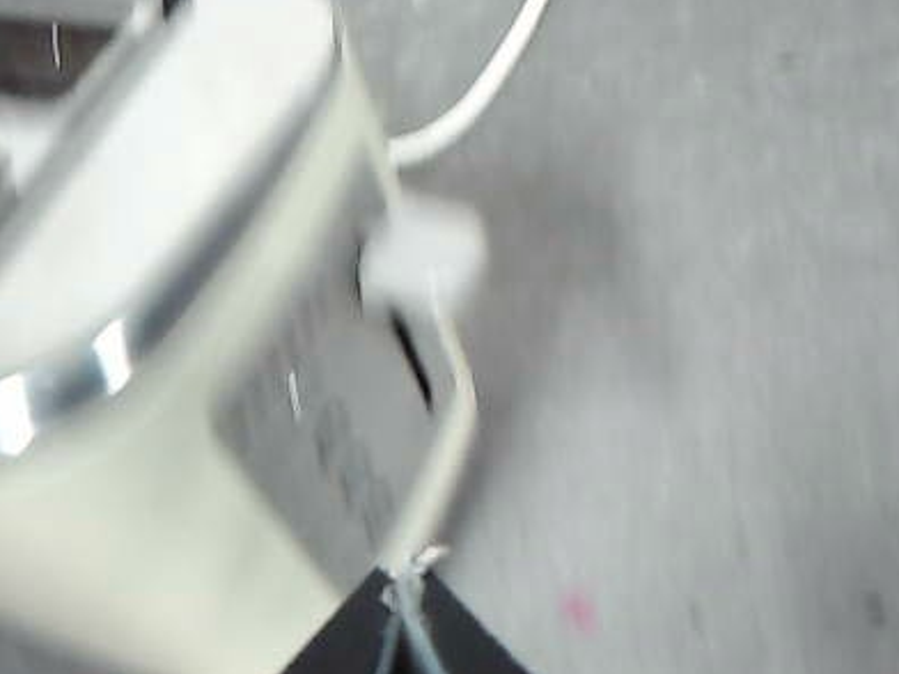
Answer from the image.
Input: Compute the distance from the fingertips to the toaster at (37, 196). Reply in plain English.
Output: Straight-line range from the fingertips to the toaster at (37, 196): 5.6 inches.
